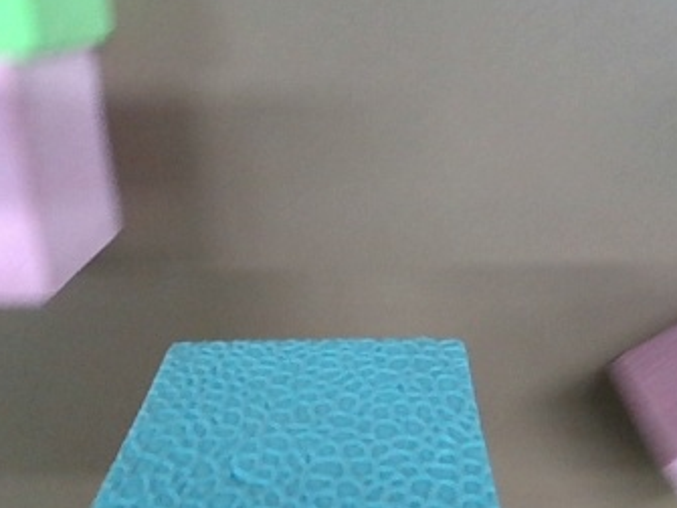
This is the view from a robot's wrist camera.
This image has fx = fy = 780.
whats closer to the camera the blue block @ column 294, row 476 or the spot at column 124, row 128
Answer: blue block @ column 294, row 476
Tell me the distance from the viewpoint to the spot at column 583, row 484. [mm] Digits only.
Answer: 280
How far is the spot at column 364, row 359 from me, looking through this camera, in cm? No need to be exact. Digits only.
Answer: 15
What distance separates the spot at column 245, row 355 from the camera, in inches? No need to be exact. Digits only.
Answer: 6
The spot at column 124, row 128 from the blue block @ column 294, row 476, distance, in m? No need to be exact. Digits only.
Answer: 0.16
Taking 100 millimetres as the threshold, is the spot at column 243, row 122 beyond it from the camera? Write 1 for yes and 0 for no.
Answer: 1
